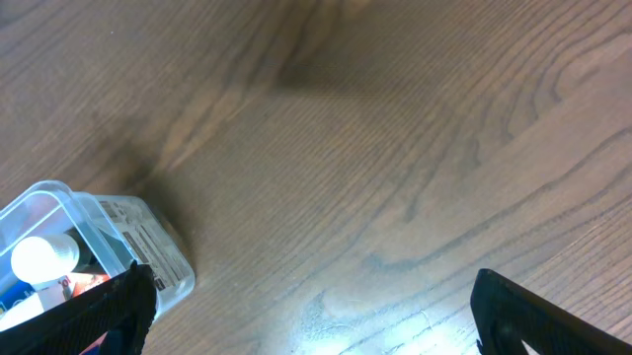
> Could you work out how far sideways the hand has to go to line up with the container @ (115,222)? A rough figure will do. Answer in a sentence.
The lateral shift required before the jaws line up with the container is 15 centimetres to the left.
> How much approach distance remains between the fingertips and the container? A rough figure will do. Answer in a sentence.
Depth-wise, along the approach, the container lies in front of the fingers by 13 centimetres.
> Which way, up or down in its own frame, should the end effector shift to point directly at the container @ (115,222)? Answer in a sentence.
In the gripper frame, the vertical direction toward the container @ (115,222) is down.
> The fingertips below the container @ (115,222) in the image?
Yes.
